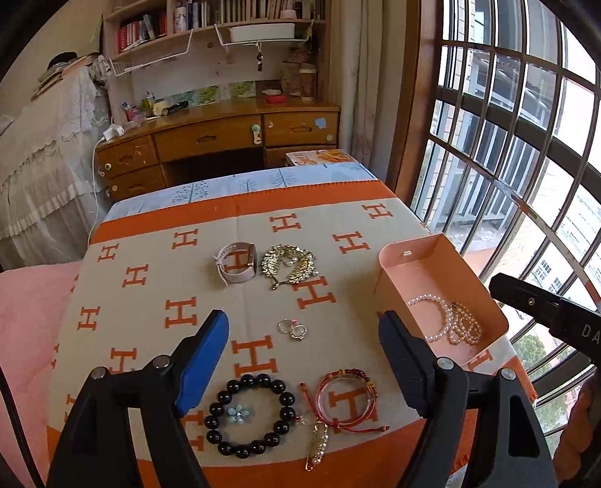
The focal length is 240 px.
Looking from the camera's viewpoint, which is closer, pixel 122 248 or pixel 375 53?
pixel 122 248

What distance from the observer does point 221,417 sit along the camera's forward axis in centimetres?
18.1

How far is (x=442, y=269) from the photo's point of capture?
0.317 meters

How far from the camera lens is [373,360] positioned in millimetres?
230

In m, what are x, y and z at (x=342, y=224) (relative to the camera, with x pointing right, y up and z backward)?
(0.071, 0.032, -0.401)

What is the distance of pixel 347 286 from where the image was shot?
12.06 inches

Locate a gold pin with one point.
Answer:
[318, 444]

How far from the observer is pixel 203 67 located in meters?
1.073

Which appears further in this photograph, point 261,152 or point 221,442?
point 261,152

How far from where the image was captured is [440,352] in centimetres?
22.5

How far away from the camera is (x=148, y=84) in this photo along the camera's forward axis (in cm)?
101.9

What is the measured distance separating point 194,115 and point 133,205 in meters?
0.702

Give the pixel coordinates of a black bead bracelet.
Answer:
(251,413)

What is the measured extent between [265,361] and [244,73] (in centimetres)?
151.6

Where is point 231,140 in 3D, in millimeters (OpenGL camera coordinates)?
(-297, 452, -950)

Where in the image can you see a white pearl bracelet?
(431, 303)

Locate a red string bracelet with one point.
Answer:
(347, 401)

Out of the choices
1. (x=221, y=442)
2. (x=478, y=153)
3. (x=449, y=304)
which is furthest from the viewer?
(x=478, y=153)

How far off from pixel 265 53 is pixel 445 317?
5.032 ft

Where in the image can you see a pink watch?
(238, 262)

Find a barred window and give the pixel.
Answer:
(517, 163)

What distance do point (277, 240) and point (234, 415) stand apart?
25.9 centimetres

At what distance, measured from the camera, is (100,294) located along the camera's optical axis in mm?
281
